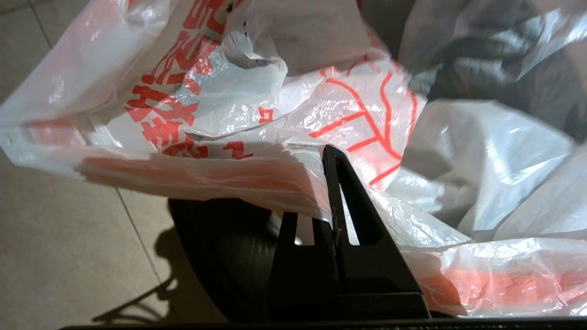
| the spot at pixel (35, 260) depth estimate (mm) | 376 |
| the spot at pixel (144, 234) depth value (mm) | 397 |
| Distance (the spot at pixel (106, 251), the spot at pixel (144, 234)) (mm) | 51 |
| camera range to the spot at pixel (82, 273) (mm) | 382 |
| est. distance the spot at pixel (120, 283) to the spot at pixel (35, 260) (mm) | 108 |
